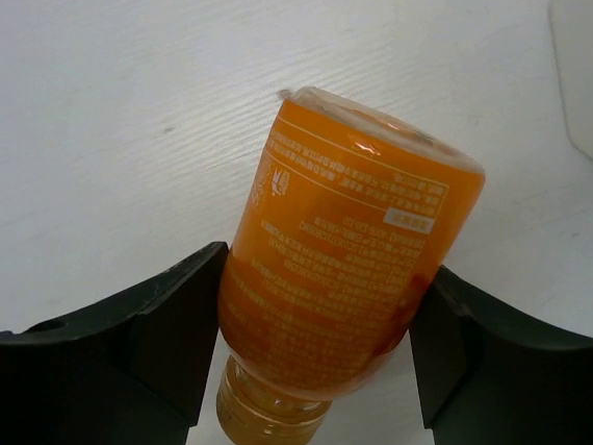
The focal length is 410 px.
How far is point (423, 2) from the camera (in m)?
0.18
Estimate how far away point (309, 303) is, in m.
0.10
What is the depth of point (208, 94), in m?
0.18
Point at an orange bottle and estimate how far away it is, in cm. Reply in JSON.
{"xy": [359, 205], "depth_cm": 9.6}
